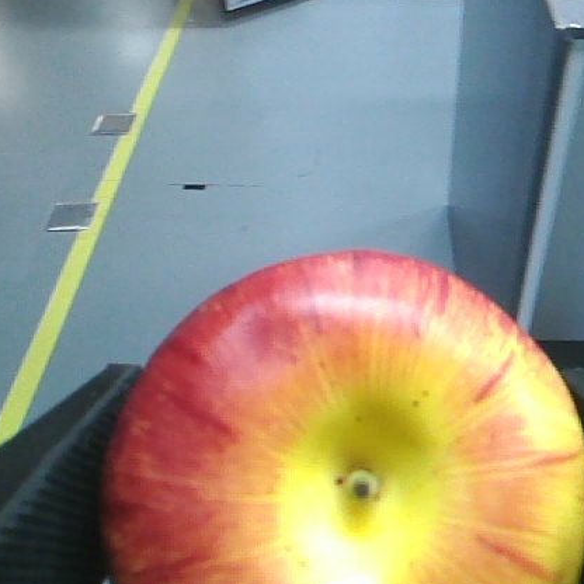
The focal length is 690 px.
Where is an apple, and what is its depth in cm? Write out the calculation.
Position in the image: (348, 431)
Opposite edges: (117, 426), (580, 426)
Size in the image = 580 - 117 = 463 px
True size ~ 6.5 cm
Distance from the camera = focal length * true size / size in the image = 690 * 6.5 / 463 = 9.7 cm
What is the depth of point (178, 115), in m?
2.252
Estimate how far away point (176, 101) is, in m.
2.312
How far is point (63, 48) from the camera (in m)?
2.609
